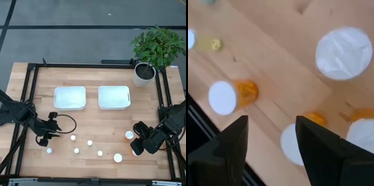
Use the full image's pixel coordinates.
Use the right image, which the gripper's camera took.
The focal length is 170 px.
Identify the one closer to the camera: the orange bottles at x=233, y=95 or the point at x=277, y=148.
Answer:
The orange bottles at x=233, y=95.
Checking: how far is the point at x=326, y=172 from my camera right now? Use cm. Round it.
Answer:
Approx. 7 cm.
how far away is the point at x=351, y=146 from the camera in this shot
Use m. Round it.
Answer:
Approx. 0.07 m.
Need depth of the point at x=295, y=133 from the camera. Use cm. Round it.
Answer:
Approx. 18 cm.
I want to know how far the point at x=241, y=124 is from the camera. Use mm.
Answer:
Approx. 86 mm.
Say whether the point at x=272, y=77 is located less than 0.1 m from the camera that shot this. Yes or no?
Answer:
No.
